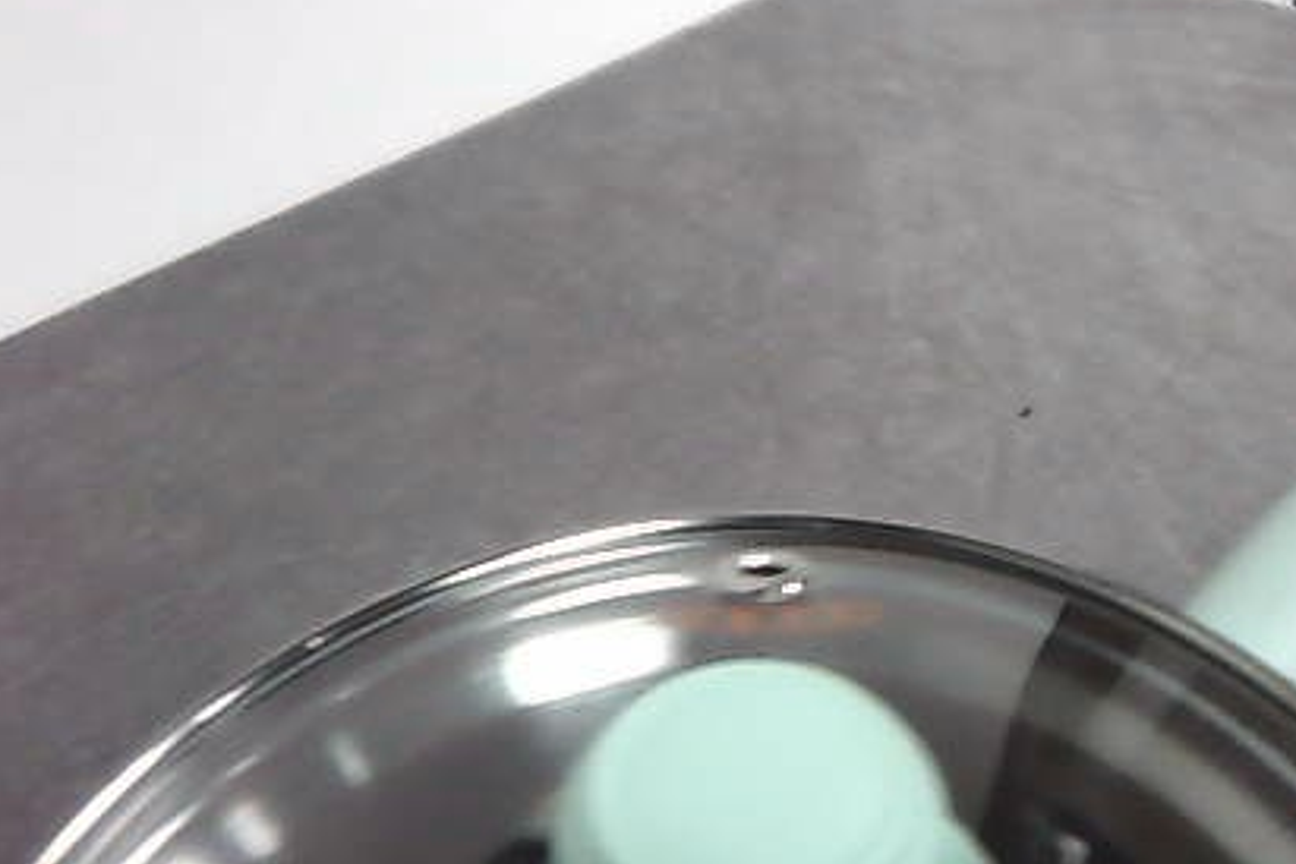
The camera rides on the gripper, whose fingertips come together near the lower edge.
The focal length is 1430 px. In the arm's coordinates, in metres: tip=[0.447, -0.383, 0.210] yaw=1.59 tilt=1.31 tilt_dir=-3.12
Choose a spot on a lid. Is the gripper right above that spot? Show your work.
Lid: at (282, 837)
Spot straight below the gripper: (817, 859)
Error right in the image ~ -0.062 m
Error up in the image ~ 0.031 m
Image right, in the arm's axes = (cos(yaw), sin(yaw)) = (cos(1.59), sin(1.59)) = (-0.019, 1.000)
Image up, in the arm's axes = (-sin(yaw), cos(yaw)) = (-1.000, -0.019)
Move = error right * image right + error up * image up = -0.062 * (-0.019, 1.000) + 0.031 * (-1.000, -0.019) = (-0.030, -0.063) m
Goal = tip + move = (0.447, -0.383) + (-0.030, -0.063) = (0.417, -0.446) m
Distance to move = sqrt((-0.030)**2 + (-0.063)**2) = 0.070 m
Lined up (within 0.02 m)? 0.070 >= 0.02, so no
